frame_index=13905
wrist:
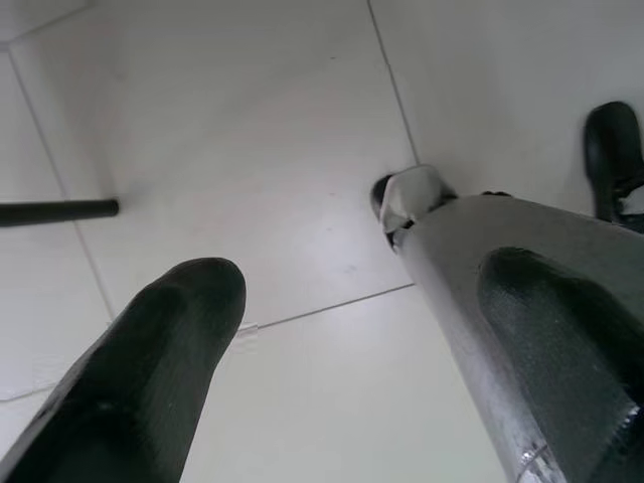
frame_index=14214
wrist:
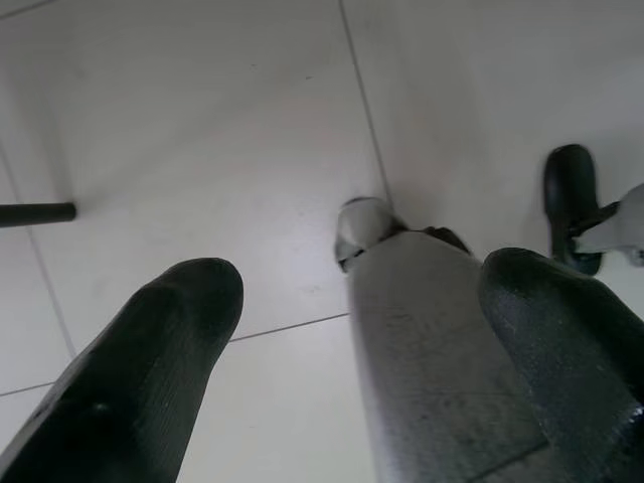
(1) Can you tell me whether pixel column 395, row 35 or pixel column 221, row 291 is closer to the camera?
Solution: Pixel column 221, row 291
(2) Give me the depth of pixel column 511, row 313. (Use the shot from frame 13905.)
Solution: 88 mm
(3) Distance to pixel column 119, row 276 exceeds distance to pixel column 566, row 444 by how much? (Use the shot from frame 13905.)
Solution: 595 mm
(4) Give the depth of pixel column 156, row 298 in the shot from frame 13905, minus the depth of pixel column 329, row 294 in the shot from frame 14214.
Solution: -535 mm
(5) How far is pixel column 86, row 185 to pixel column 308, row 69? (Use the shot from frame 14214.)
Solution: 369 mm
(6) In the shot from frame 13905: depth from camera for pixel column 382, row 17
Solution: 549 mm
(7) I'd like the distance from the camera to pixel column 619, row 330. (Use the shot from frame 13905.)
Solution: 63 mm
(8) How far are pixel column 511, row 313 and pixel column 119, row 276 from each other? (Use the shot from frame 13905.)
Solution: 692 mm
